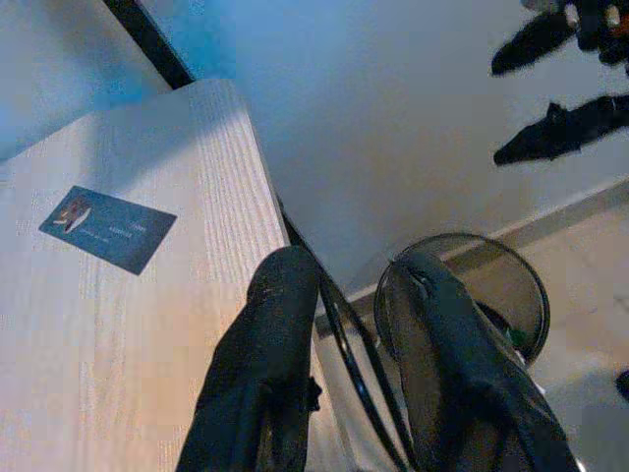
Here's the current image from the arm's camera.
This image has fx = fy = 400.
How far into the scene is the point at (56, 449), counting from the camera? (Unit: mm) It's roughly 186 millimetres from the lens.
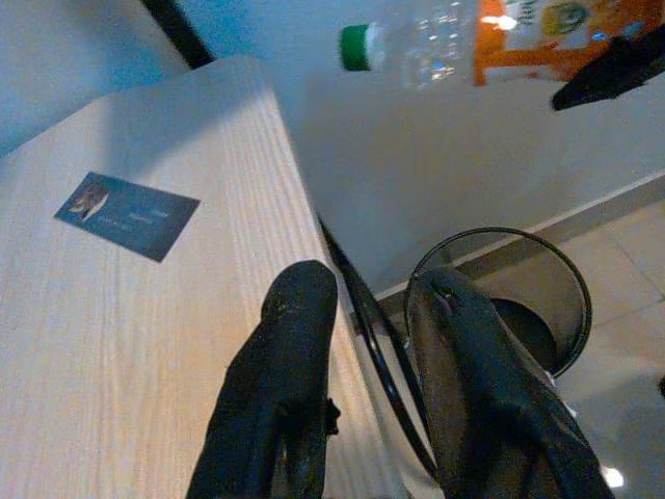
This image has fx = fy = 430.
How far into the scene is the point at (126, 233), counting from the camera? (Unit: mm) It's roughly 258 millimetres from the lens.
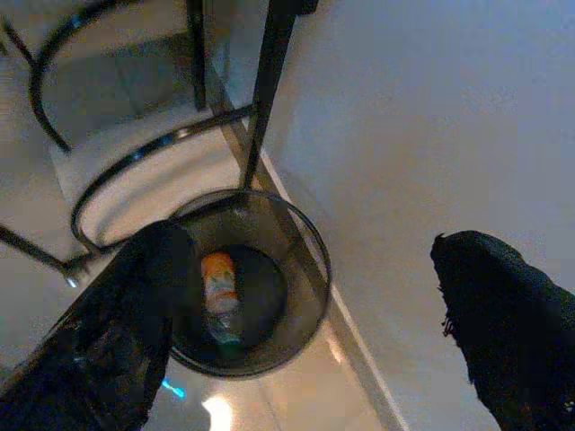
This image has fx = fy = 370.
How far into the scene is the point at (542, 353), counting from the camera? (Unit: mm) It's roughly 62 millimetres from the lens.
